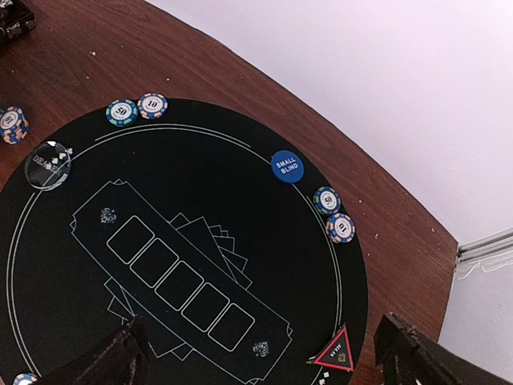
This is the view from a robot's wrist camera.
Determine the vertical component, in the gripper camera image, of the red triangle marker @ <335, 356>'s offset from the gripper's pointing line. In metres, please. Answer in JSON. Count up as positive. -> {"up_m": -0.205}
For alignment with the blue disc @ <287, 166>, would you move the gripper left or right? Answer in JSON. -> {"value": "right"}
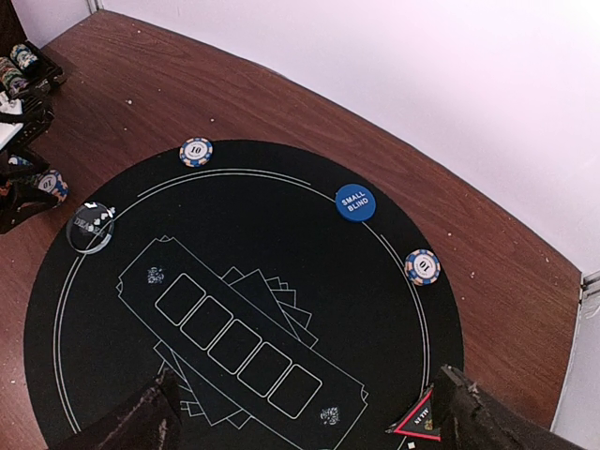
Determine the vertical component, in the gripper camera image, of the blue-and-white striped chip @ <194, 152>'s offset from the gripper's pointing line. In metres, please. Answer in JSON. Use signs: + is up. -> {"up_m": 0.020}
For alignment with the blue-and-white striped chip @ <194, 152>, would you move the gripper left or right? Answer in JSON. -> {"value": "left"}
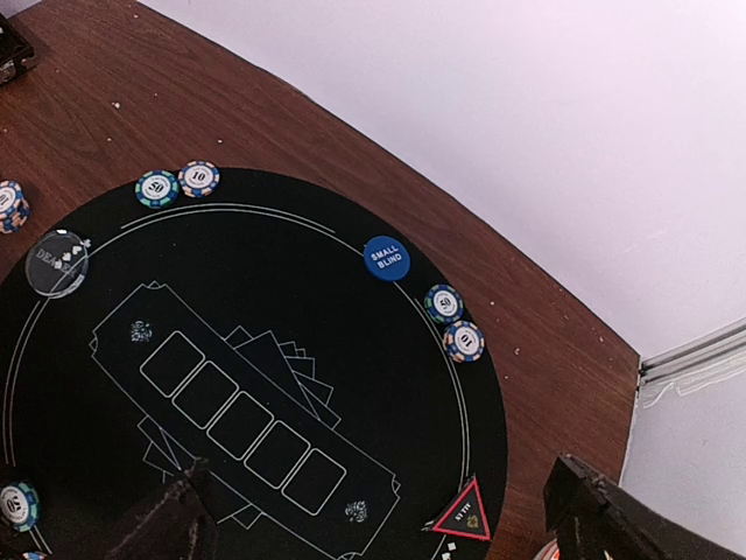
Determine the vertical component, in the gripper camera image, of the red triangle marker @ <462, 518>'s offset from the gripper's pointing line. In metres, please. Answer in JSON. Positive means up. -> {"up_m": -0.217}
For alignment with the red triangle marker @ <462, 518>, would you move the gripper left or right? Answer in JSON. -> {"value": "right"}
